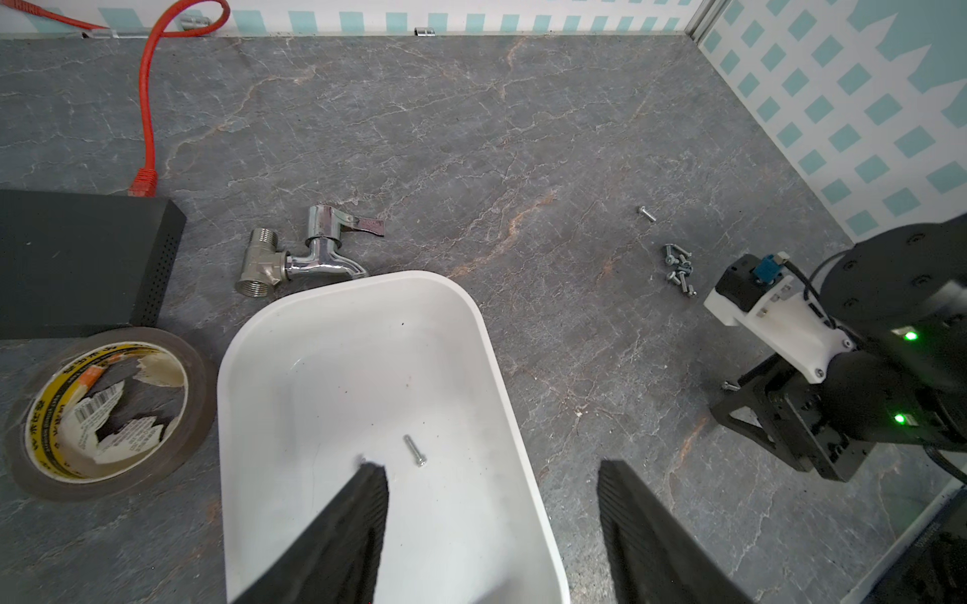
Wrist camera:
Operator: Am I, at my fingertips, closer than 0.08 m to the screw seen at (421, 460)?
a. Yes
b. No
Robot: b. No
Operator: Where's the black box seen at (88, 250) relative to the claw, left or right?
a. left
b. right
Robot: a. left
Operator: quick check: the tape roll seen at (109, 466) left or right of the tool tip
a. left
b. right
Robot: a. left
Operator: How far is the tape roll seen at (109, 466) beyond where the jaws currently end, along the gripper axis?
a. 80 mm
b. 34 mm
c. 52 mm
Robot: a. 80 mm
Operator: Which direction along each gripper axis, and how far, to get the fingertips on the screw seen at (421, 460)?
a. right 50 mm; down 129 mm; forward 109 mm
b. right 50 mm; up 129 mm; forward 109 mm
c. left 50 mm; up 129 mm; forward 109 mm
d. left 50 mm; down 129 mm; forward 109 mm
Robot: d. left 50 mm; down 129 mm; forward 109 mm
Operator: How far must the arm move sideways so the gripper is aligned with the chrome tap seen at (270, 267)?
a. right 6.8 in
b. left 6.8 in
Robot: b. left 6.8 in
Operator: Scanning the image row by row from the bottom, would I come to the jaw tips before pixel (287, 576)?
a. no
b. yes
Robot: a. no
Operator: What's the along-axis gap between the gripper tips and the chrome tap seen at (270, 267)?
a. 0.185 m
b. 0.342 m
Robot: a. 0.185 m
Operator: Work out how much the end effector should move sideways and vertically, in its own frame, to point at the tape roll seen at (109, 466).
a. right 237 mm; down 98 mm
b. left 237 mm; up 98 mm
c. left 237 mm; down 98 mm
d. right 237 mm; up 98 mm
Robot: c. left 237 mm; down 98 mm
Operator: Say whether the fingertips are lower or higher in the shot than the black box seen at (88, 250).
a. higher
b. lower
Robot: b. lower
